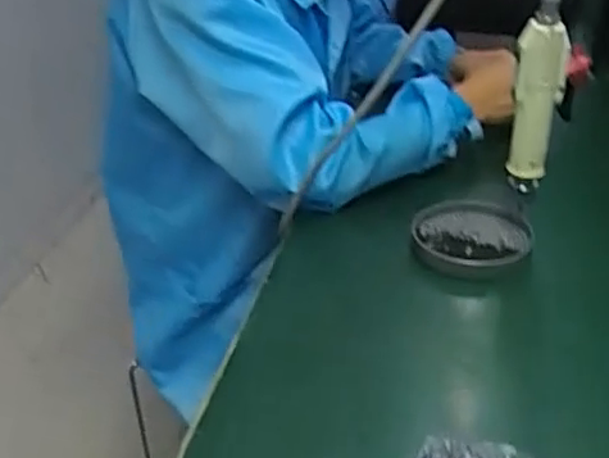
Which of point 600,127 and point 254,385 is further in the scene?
point 600,127

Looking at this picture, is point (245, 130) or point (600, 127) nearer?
point (245, 130)

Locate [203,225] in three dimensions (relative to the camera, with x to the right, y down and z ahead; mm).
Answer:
(-116, -4, 937)

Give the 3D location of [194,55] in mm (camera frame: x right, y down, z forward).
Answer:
(-106, -170, 794)

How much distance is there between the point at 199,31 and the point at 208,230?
0.810 ft

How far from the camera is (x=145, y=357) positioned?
1.056 meters

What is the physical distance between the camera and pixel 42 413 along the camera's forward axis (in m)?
1.684

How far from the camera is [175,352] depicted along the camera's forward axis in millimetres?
1009

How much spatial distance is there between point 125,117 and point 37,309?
0.978m

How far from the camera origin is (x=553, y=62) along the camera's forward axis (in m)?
0.652

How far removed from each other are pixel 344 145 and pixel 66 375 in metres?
1.166

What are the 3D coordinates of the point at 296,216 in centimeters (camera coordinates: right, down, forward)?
(-0.6, -1.3, 79.6)

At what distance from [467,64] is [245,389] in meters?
0.590

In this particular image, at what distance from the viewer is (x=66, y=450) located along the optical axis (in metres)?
1.653

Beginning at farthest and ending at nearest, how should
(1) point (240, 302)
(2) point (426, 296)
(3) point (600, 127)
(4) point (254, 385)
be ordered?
1. (3) point (600, 127)
2. (1) point (240, 302)
3. (2) point (426, 296)
4. (4) point (254, 385)

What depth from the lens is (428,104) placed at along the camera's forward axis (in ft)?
2.785

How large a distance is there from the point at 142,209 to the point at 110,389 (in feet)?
2.700

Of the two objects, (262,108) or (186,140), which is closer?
(262,108)

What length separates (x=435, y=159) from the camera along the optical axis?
846mm

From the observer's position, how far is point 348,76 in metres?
1.110

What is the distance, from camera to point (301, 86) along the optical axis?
77.8cm

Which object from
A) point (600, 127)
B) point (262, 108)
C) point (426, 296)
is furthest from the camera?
point (600, 127)

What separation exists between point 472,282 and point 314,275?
0.474 ft
